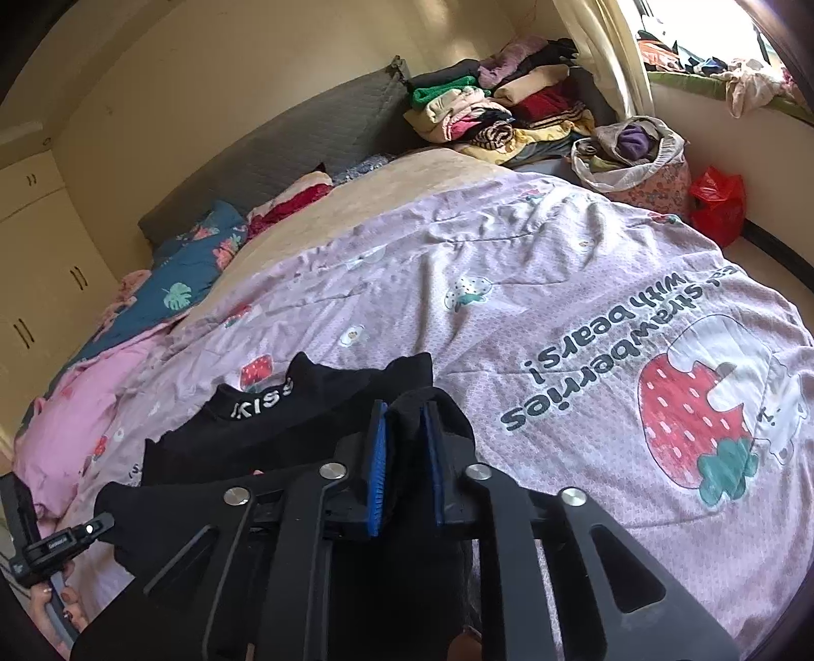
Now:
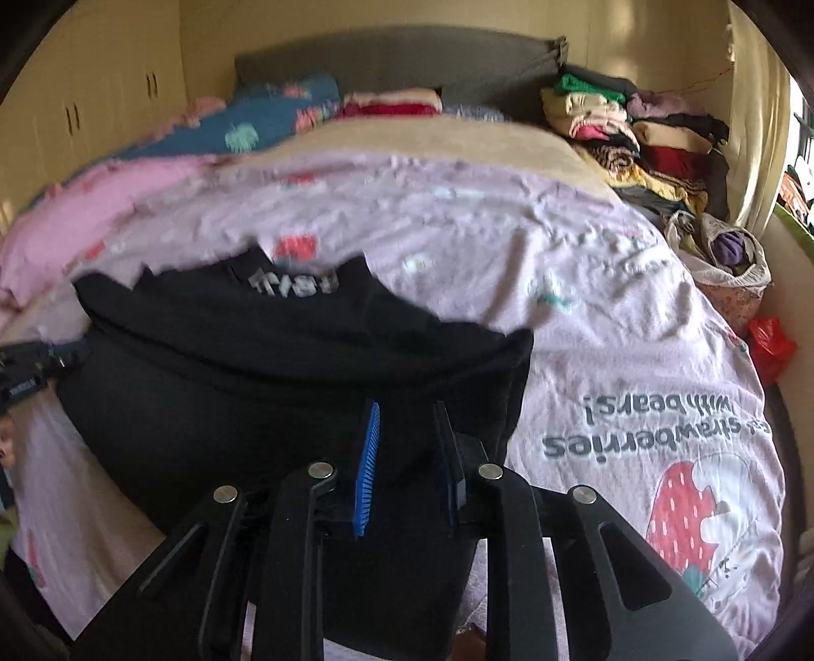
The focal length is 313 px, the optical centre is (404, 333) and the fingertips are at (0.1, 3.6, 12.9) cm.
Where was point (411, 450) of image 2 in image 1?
[402, 480]
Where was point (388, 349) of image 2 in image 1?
[345, 415]
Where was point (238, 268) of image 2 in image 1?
[219, 409]
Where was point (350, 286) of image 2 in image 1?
[302, 381]
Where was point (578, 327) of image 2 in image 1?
[497, 308]
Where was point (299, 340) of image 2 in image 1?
[278, 439]
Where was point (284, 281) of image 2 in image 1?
[256, 403]
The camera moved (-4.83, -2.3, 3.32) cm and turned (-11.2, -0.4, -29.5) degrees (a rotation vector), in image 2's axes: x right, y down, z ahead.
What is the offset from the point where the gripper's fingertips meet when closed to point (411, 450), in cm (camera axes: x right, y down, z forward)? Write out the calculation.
Match in image 1: (402, 480)
Lens distortion: too large to triangulate
Depth ≈ 15.6 cm
Right of the camera ≈ 0.4 cm
Down from the camera ≈ 6.1 cm
From the fingertips = (right, down, depth) - fingertips = (0.4, 6.1, 15.6) - (0.1, 3.6, 12.9) = (0.3, 2.5, 2.7) cm
Between the fingers? no
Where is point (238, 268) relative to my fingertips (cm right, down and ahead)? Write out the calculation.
Match in image 1: (219, 409)
Lens distortion: too large to triangulate
Depth ≈ 28.4 cm
Right of the camera ≈ -17.1 cm
Down from the camera ≈ -6.7 cm
From the fingertips = (right, down, depth) - fingertips = (-17.1, -6.7, 28.4) - (0.1, 3.6, 12.9) = (-17.2, -10.3, 15.5) cm
Between the fingers? no
